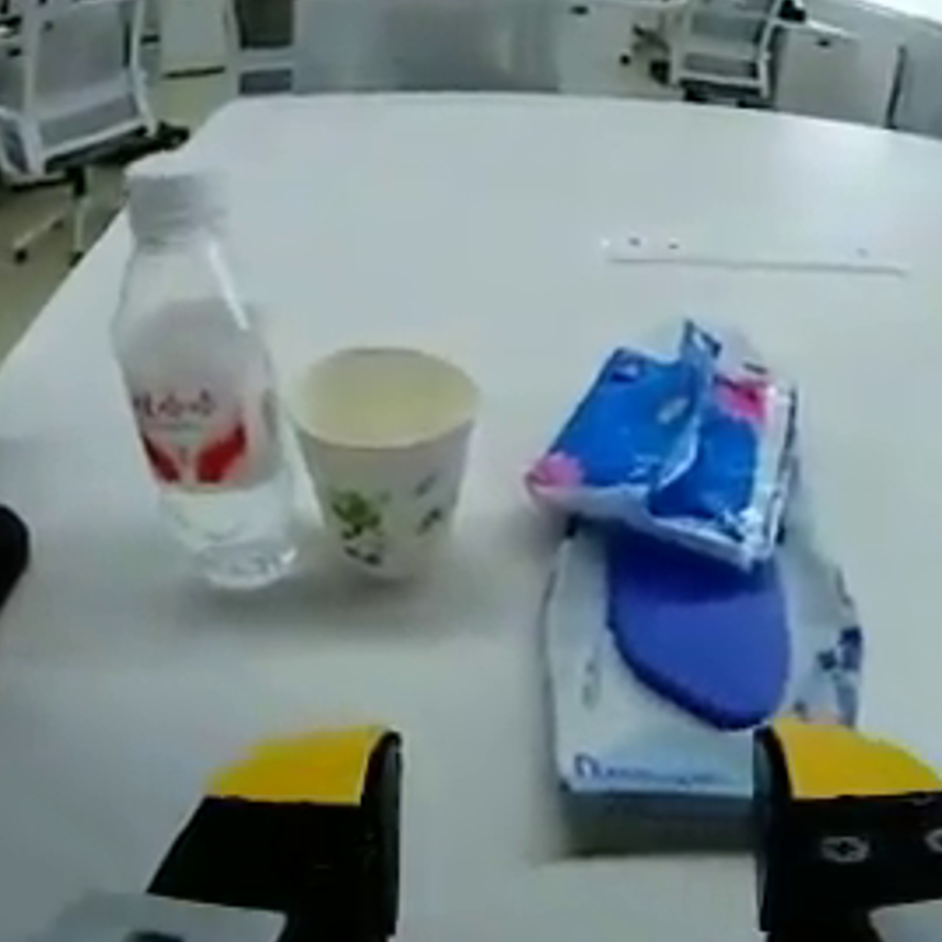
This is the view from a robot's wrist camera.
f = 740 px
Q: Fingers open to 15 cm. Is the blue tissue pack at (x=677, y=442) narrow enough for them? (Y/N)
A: Y.
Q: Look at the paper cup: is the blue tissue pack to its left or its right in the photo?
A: Right.
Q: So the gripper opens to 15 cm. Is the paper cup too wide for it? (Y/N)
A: N.
